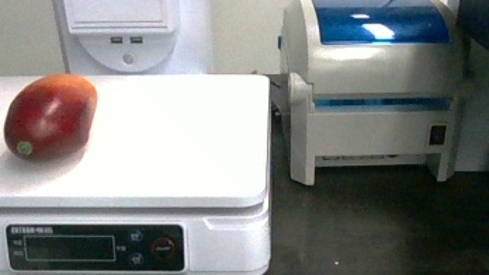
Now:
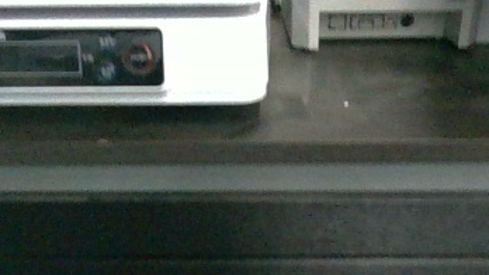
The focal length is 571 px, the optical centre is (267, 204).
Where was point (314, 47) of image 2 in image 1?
[310, 183]
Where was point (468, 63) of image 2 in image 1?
[445, 200]
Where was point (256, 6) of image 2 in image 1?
[259, 205]
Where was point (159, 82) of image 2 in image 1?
[180, 267]
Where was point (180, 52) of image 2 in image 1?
[198, 244]
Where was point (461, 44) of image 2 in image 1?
[440, 178]
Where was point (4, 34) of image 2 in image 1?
[52, 229]
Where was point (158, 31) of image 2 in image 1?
[179, 227]
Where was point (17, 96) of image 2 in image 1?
[61, 274]
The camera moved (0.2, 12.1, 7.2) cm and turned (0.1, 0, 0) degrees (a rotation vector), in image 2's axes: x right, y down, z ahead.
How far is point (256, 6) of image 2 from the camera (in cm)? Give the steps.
Match in image 1: (259, 205)
Lens distortion: small
Corrected for the turn = (259, 205) rotated by (-0.1, 0, 0) degrees = (259, 206)
Parallax in y = 206 − 6 = 200 px
Pixels from centre = 206 − 204 = 2 px
Depth = (focal length × move down − pixels from centre × move ahead) ÷ parallax = (571 × 12.1 − 2 × 7.2) ÷ 200 = (6909.1 − 14.4) ÷ 200 = 6894.7 ÷ 200 = 34.5 cm
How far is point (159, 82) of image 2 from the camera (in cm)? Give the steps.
Match in image 1: (180, 267)
Lens distortion: small
Corrected for the turn = (180, 267) rotated by (-0.1, 0, 0) degrees = (180, 268)
Parallax in y = 268 − 82 = 186 px
Pixels from centre = 268 − 204 = 64 px
Depth = (focal length × move down − pixels from centre × move ahead) ÷ parallax = (571 × 12.1 − 64 × 7.2) ÷ 186 = (6909.1 − 460.8) ÷ 186 = 6448.3 ÷ 186 = 34.7 cm
